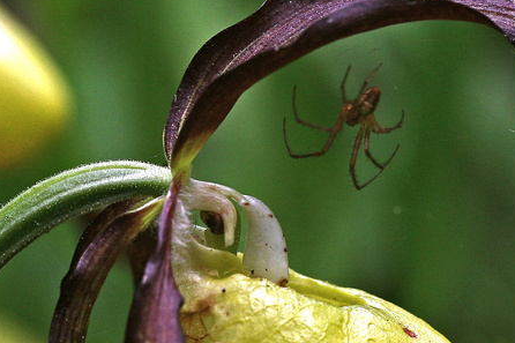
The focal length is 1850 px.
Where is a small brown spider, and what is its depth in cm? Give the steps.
Position in the image: (353, 119)
Opposite edges: (288, 153), (402, 110)
Apparent size = √((402 - 288)² + (153 - 110)²) = 122 px
Actual size ≈ 1.2 cm
Depth = focal length · actual size / apparent size = 1850 · 1.2 / 122 = 18.2 cm
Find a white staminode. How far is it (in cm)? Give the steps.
Position in the image: (256, 228)
Opposite edges: (196, 180), (289, 276)
Apparent size = √((289 - 196)² + (276 - 180)²) = 134 px
Actual size ≈ 1.3 cm
Depth = focal length · actual size / apparent size = 1850 · 1.3 / 134 = 17.9 cm
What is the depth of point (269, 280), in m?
0.184
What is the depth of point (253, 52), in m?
0.174
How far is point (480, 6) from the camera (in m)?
0.168
